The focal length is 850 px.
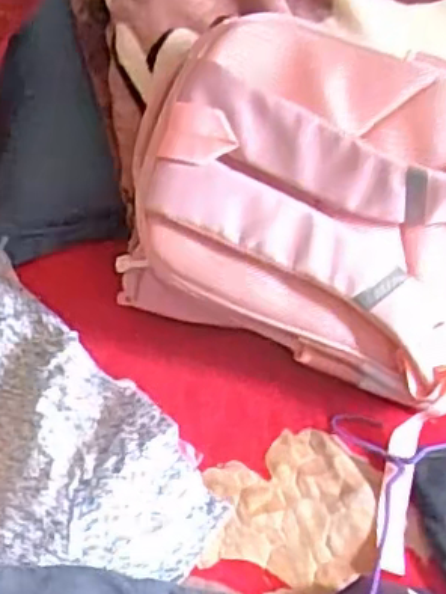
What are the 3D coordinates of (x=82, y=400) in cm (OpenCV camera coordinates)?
(-13.4, 9.8, 79.9)

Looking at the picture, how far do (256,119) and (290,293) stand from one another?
0.538 ft

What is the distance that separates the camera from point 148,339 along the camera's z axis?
0.924 m

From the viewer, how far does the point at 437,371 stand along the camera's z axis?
2.727 ft

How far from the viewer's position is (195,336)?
35.72 inches

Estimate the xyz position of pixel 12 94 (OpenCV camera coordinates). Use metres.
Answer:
(-0.246, -0.234, 1.020)

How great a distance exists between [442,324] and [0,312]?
444mm

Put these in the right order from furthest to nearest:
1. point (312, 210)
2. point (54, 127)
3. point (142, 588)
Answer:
point (54, 127)
point (312, 210)
point (142, 588)

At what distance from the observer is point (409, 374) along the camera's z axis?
32.92 inches

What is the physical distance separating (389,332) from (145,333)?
266mm

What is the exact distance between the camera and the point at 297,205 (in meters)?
0.834

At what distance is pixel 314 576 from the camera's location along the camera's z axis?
750 millimetres

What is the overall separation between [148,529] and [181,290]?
249mm

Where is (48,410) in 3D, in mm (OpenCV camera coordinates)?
(-162, 106, 779)

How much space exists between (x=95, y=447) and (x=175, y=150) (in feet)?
0.947

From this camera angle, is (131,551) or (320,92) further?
(320,92)

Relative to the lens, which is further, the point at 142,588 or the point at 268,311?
the point at 268,311

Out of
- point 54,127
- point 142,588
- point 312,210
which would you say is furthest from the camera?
point 54,127

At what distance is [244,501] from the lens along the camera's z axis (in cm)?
79.3

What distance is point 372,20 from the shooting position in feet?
3.215

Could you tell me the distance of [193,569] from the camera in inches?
28.92

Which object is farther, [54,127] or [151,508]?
[54,127]

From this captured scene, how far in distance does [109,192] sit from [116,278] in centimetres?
10.7
